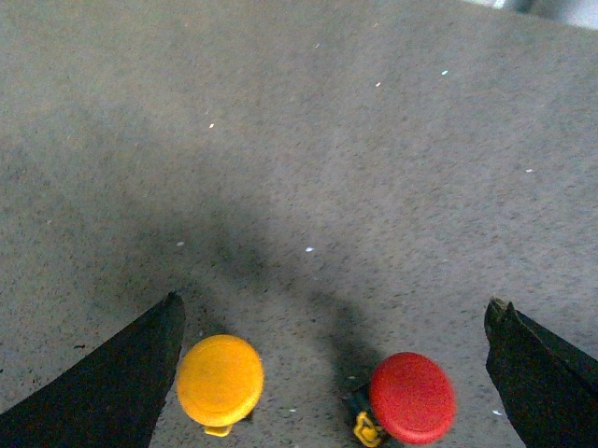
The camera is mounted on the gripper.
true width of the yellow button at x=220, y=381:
1.5 inches
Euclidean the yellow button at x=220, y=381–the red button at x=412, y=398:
3.2 inches
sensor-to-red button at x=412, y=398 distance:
6.3 inches
